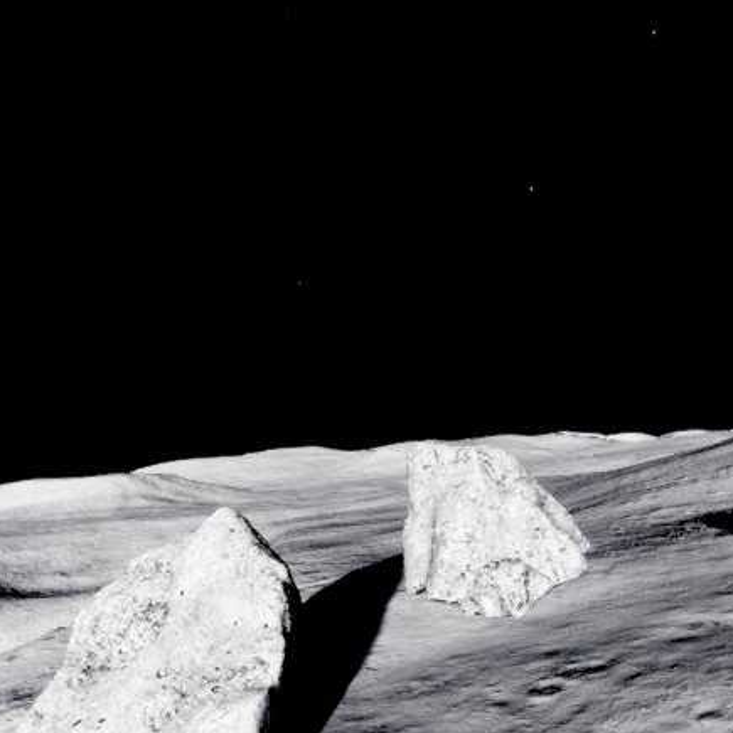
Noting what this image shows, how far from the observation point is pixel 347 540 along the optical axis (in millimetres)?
54690

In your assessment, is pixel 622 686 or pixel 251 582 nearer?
pixel 622 686

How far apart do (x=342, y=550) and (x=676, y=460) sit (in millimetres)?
35861

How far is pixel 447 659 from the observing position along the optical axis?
15.1 metres

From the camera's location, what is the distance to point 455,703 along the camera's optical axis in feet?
39.7

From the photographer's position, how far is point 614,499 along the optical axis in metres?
38.2

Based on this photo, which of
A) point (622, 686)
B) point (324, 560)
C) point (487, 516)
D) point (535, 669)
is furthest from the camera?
point (324, 560)

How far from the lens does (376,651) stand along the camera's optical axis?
695 inches

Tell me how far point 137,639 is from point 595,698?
1018cm

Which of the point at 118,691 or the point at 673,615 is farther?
the point at 673,615

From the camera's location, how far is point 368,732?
1209 centimetres

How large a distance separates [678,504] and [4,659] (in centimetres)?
4220

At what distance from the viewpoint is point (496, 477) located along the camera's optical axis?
65.9ft

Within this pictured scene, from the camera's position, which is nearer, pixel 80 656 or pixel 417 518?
pixel 80 656

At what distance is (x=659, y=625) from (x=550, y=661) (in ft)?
9.32

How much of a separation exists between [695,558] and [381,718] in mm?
11898

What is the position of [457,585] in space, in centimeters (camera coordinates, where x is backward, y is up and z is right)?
(-1850, -775, 324)

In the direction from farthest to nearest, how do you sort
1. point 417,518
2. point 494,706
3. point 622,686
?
1. point 417,518
2. point 494,706
3. point 622,686

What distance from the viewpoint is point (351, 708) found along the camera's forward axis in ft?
45.0

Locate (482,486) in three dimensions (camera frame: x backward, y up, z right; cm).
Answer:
(-1916, -444, 427)

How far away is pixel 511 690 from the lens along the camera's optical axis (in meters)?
11.8

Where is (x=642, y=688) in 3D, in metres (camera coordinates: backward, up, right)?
(-9.87, -6.22, 5.32)

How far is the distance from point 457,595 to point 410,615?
2.59 metres
